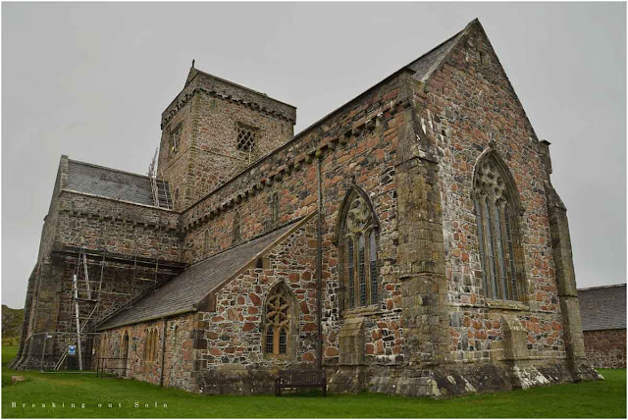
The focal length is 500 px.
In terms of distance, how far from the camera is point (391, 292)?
533 inches

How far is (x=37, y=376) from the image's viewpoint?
19047 mm

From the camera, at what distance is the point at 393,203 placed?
1404cm

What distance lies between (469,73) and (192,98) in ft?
68.3

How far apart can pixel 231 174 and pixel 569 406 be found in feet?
82.9

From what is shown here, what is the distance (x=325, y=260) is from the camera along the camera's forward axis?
16.3 metres

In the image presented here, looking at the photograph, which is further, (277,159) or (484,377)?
(277,159)

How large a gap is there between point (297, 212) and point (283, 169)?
2030 millimetres

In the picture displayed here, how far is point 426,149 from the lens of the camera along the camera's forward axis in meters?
13.8

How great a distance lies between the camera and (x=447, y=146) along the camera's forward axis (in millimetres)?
14953

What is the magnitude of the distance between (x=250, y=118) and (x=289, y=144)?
15.7 meters

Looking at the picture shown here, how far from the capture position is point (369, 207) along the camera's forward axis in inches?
585

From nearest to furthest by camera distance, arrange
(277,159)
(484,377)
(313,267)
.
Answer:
(484,377), (313,267), (277,159)

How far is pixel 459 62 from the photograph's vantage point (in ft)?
54.7

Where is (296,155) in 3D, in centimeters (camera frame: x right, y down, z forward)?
(-64, -204, 1867)

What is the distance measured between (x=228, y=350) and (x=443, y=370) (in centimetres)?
580

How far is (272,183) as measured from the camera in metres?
20.2

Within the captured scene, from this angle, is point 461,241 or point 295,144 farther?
point 295,144

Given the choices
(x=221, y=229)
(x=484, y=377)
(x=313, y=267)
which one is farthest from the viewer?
(x=221, y=229)

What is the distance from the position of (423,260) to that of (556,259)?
7.43 meters

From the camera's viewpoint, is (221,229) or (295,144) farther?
(221,229)

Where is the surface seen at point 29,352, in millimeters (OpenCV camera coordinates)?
(-13212, 6640, 23203)

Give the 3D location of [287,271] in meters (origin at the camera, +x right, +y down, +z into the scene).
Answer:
(-0.85, 1.92, 15.63)
